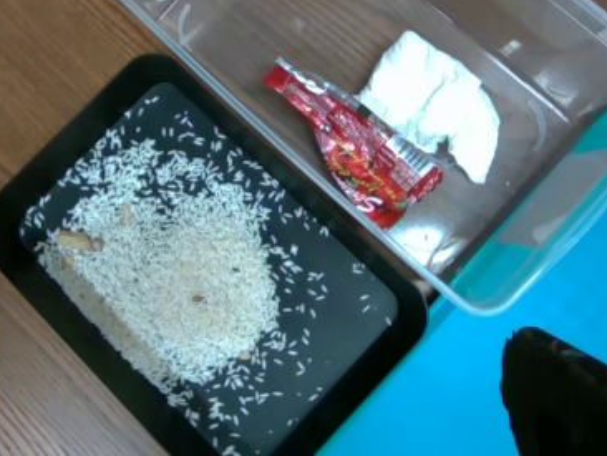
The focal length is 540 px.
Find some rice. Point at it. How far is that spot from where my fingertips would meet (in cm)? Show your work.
Where the fingertips would meet: pixel (244, 350), depth ~ 9.5 cm
Rice: pixel (171, 289), depth ~ 39.6 cm
Forward = object depth - fingertip depth = 39.6 - 9.5 = 30.1 cm
Right of the fingertips ~ -5.6 cm
Down from the fingertips ~ 6.1 cm
Distance = sqrt(forward**2 + right**2 + down**2) = sqrt(30.1**2 + (-5.6)**2 + 6.1**2) = 31.2 cm
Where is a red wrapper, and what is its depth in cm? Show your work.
Location: (385, 173)
Edge pixels: (267, 76), (416, 201)
Span in pixels = sqrt((416 - 267)**2 + (201 - 76)**2) = 194 px
True span ~ 13.2 cm
Distance from the camera = focal length * true span / span in pixels = 540 * 13.2 / 194 = 36.7 cm
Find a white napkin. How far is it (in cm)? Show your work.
Location: (422, 93)
Edge pixels: (379, 65), (496, 140)
Span in pixels = sqrt((496 - 379)**2 + (140 - 65)**2) = 139 px
True span ~ 9.7 cm
Distance from the camera = focal length * true span / span in pixels = 540 * 9.7 / 139 = 37.7 cm
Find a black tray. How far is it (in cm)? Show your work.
Location: (340, 339)
Edge pixels: (59, 133), (342, 420)
Span in pixels = sqrt((342 - 59)**2 + (420 - 133)**2) = 403 px
True span ~ 28.5 cm
Distance from the camera = focal length * true span / span in pixels = 540 * 28.5 / 403 = 38.2 cm
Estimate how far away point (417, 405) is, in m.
0.375
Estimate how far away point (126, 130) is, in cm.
41.6
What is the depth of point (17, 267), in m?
0.399
